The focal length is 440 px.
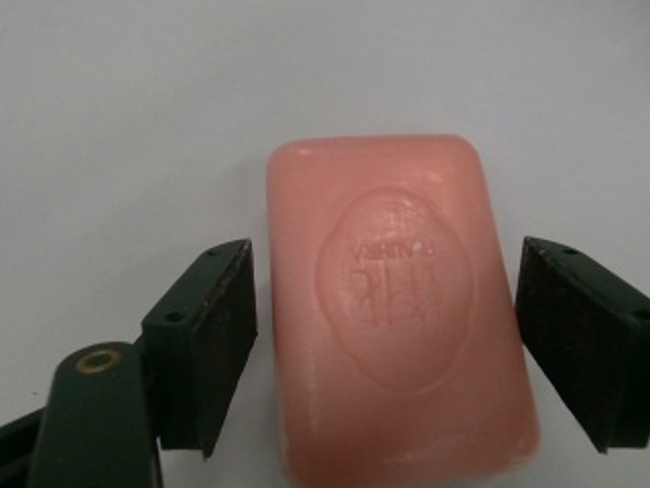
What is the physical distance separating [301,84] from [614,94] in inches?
4.09

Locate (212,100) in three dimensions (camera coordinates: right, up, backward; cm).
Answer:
(-3.5, 4.5, -13.8)

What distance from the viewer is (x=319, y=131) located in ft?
0.44

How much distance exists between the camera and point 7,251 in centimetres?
12.1

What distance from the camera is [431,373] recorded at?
0.285 ft

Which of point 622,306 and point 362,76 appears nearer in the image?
point 622,306

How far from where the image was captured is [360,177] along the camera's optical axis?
0.10 m

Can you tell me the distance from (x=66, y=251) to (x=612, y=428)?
129mm

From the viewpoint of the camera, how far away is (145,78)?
0.14 m

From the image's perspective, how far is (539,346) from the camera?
8.3 centimetres

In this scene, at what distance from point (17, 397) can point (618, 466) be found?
14.8 cm

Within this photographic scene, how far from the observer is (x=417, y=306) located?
0.09 m

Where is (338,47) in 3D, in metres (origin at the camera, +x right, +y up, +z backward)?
(0.005, 0.065, -0.146)

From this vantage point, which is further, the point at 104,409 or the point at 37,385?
the point at 37,385

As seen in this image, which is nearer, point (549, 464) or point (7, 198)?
point (549, 464)

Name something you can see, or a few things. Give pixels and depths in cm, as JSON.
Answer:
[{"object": "bar", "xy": [399, 306], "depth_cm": 9.0}]

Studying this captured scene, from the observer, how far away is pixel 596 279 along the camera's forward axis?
72mm
